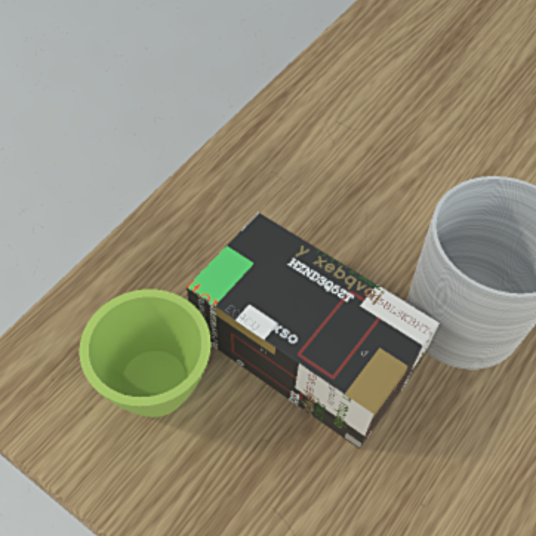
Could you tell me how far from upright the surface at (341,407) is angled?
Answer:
0°
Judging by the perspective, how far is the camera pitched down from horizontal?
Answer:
57°
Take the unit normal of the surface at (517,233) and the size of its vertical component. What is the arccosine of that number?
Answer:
88°
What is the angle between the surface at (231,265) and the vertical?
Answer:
90°
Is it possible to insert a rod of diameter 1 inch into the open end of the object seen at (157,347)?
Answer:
Yes
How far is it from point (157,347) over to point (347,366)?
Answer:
4 inches
